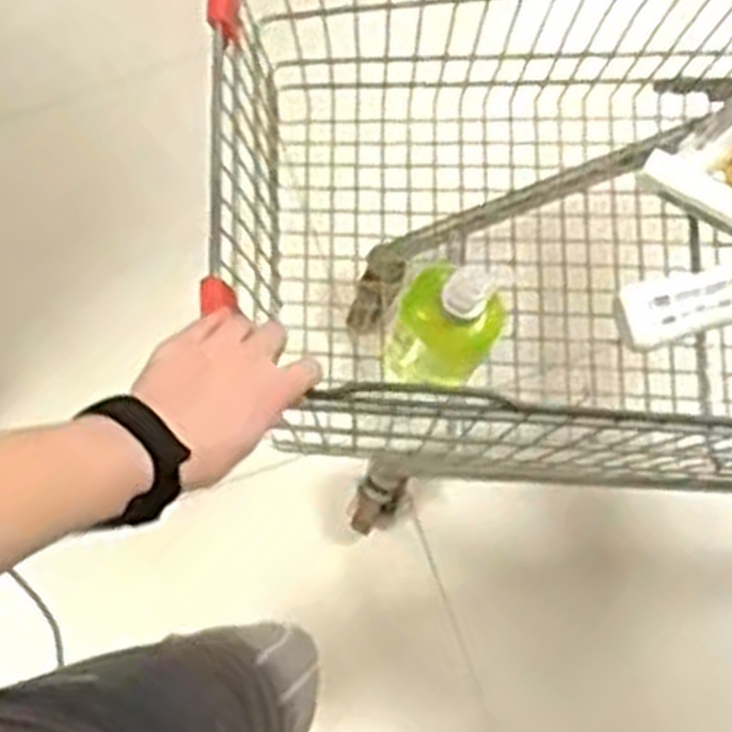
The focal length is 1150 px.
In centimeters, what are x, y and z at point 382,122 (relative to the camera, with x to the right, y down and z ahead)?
(1.6, -22.7, 107.7)

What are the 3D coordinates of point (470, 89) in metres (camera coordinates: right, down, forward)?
(0.098, -0.258, 1.071)

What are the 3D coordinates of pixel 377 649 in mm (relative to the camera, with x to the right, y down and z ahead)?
(15, 355, 1431)

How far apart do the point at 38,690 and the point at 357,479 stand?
2.501 feet

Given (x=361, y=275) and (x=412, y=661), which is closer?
(x=361, y=275)

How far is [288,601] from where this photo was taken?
1.421 meters

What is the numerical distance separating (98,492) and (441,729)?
98.5cm

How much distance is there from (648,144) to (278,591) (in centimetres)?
70.1

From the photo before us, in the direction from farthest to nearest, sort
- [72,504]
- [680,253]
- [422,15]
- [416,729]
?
[416,729]
[680,253]
[422,15]
[72,504]

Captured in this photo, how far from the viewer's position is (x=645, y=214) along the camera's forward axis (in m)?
1.075

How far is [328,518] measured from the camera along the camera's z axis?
143.3 centimetres

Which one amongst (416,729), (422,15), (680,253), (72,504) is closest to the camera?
(72,504)

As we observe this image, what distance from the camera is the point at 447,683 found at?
56.34 inches

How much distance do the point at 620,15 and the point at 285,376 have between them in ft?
1.558

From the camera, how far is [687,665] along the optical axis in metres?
1.409

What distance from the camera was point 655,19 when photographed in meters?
0.967

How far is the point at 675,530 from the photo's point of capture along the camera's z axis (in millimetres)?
1413

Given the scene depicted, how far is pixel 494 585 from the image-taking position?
56.53 inches

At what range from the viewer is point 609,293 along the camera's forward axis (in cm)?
105.0

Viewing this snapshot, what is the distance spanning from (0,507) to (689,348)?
27.63 inches

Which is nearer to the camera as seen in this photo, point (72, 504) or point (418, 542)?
point (72, 504)

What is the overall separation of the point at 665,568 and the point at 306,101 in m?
0.748

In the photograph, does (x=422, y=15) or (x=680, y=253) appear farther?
(x=680, y=253)
